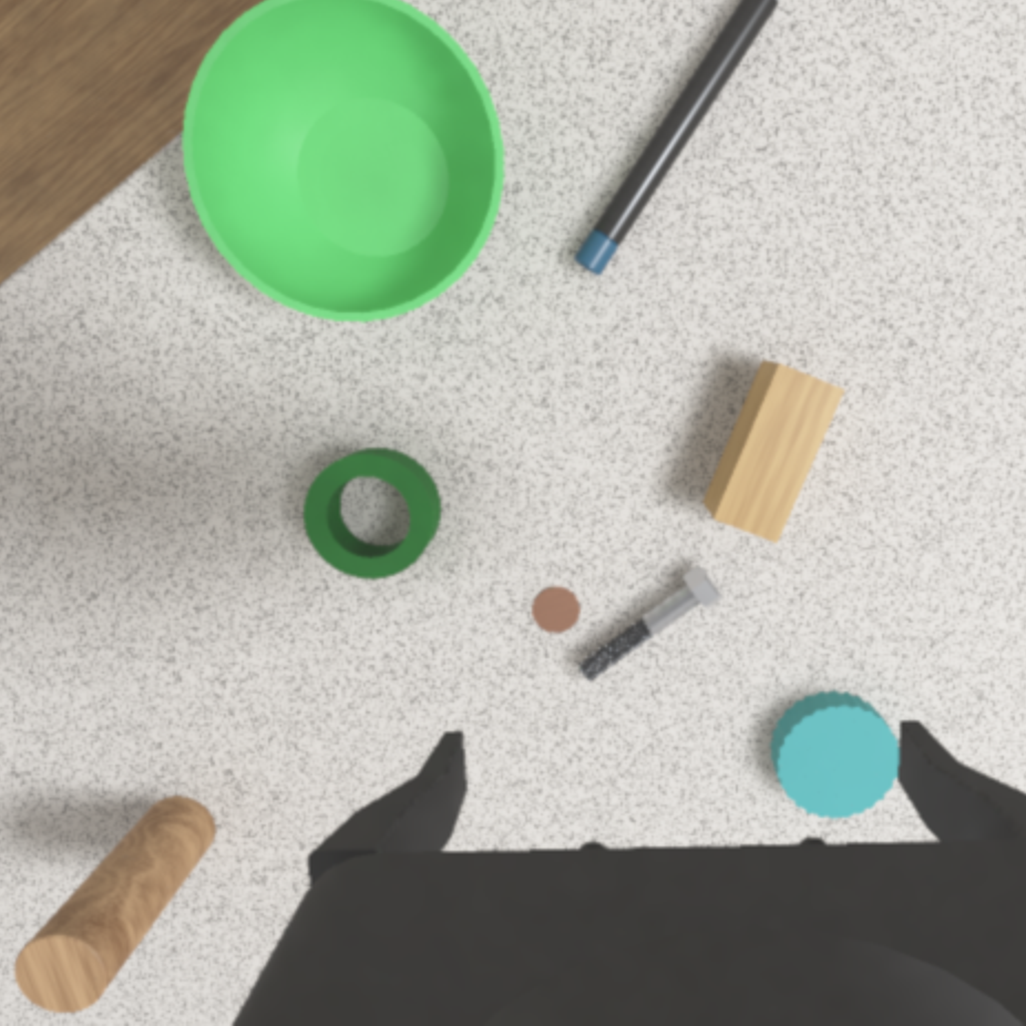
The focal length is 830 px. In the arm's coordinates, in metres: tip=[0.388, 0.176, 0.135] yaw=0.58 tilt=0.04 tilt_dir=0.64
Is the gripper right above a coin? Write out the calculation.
Coin: pixel (555, 610)
Where the gripper would land: (637, 551)
Error right in the picture ≈ -0.035 m
Error up in the picture ≈ -0.024 m
Picture right, in the arm's axes = (cos(yaw), sin(yaw)) = (cos(0.58), sin(0.58)) = (0.836, 0.548)
Picture up, in the arm's axes = (-sin(yaw), cos(yaw)) = (-0.548, 0.836)
Move = error right × picture right + error up × picture up = -0.035 × (0.836, 0.548) + (-0.024) × (-0.548, 0.836) = (-0.016, -0.039) m
New position = tip + move = (0.388, 0.176) + (-0.016, -0.039) = (0.372, 0.137) m
Length of the move = √((-0.016)² + (-0.039)²) = 0.042 m
Lined up (within 0.02 m)? 0.042 ≥ 0.02, so no
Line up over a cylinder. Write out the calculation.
Cylinder: pixel (114, 907)
Where the gripper would land: (637, 551)
Error right in the picture ≈ -0.193 m
Error up in the picture ≈ -0.105 m
Picture right, in the arm's axes = (cos(yaw), sin(yaw)) = (cos(0.58), sin(0.58)) = (0.836, 0.548)
Picture up, in the arm's axes = (-sin(yaw), cos(yaw)) = (-0.548, 0.836)
Move = error right × picture right + error up × picture up = -0.193 × (0.836, 0.548) + (-0.105) × (-0.548, 0.836) = (-0.104, -0.194) m
New position = tip + move = (0.388, 0.176) + (-0.104, -0.194) = (0.284, -0.018) m
Length of the move = √((-0.104)² + (-0.194)²) = 0.220 m
Lined up before moving (within 0.02 m)? 0.220 ≥ 0.02, so no
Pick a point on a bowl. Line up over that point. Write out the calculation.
Bowl: pixel (344, 154)
Where the gripper would land: (637, 551)
Error right in the picture ≈ -0.104 m
Error up in the picture ≈ 0.158 m
Picture right, in the arm's axes = (cos(yaw), sin(yaw)) = (cos(0.58), sin(0.58)) = (0.836, 0.548)
Picture up, in the arm's axes = (-sin(yaw), cos(yaw)) = (-0.548, 0.836)
Move = error right × picture right + error up × picture up = -0.104 × (0.836, 0.548) + 0.158 × (-0.548, 0.836) = (-0.174, 0.075) m
New position = tip + move = (0.388, 0.176) + (-0.174, 0.075) = (0.214, 0.251) m
Length of the move = √((-0.174)² + 0.075²) = 0.189 m
Lined up before moving (within 0.02 m)? 0.189 ≥ 0.02, so no
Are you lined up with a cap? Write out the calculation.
Cap: pixel (834, 754)
Where the gripper would land: (637, 551)
Error right in the picture ≈ 0.080 m
Error up in the picture ≈ -0.087 m
Picture right, in the arm's axes = (cos(yaw), sin(yaw)) = (cos(0.58), sin(0.58)) = (0.836, 0.548)
Picture up, in the arm's axes = (-sin(yaw), cos(yaw)) = (-0.548, 0.836)
Move = error right × picture right + error up × picture up = 0.080 × (0.836, 0.548) + (-0.087) × (-0.548, 0.836) = (0.115, -0.029) m
New position = tip + move = (0.388, 0.176) + (0.115, -0.029) = (0.503, 0.147) m
Length of the move = √(0.115² + (-0.029)²) = 0.119 m
Lined up (within 0.02 m)? 0.119 ≥ 0.02, so no
